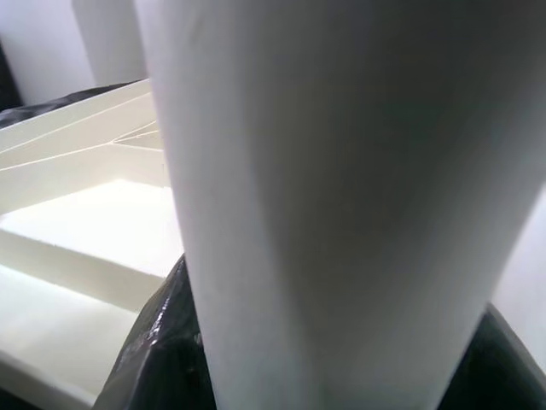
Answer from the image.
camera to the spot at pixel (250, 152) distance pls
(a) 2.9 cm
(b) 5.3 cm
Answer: b
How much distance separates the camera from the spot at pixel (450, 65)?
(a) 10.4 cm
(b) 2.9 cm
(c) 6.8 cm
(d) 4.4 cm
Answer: d
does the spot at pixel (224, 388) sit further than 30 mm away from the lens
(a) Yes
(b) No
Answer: a
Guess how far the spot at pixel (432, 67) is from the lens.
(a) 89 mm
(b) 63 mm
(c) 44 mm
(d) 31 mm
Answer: c
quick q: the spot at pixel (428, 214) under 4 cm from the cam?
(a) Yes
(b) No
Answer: b
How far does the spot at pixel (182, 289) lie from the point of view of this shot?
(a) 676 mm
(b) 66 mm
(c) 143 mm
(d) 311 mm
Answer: b
